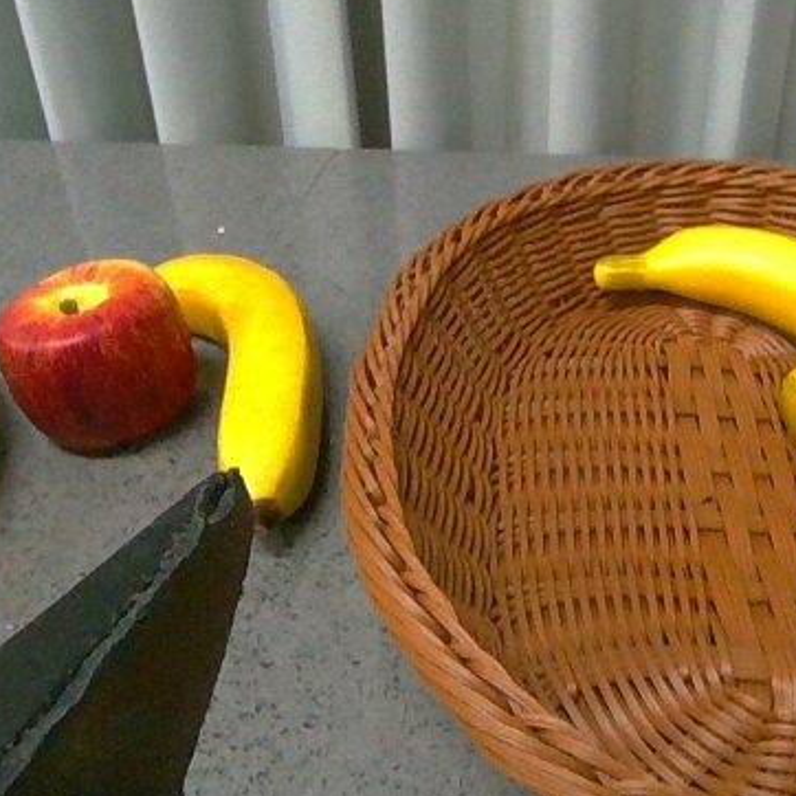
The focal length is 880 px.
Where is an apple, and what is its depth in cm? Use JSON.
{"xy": [93, 346], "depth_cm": 31.7}
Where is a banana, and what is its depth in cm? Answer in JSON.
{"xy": [238, 304], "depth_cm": 37.0}
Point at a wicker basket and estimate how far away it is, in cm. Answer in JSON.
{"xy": [605, 557], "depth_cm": 28.5}
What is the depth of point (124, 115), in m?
0.66
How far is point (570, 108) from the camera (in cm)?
62.5
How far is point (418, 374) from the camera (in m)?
0.30
